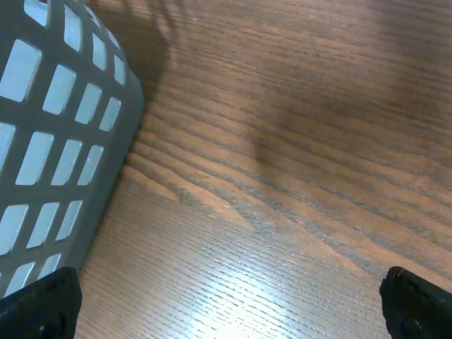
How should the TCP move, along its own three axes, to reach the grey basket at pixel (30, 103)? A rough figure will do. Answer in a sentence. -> The end effector reaches the grey basket with its fingertips after moving 78 millimetres to the left, 43 millimetres up and 53 millimetres forward.
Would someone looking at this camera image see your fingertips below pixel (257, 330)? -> No.
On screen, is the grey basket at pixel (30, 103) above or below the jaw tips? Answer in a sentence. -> In the image, the grey basket at pixel (30, 103) is above the jaw tips.
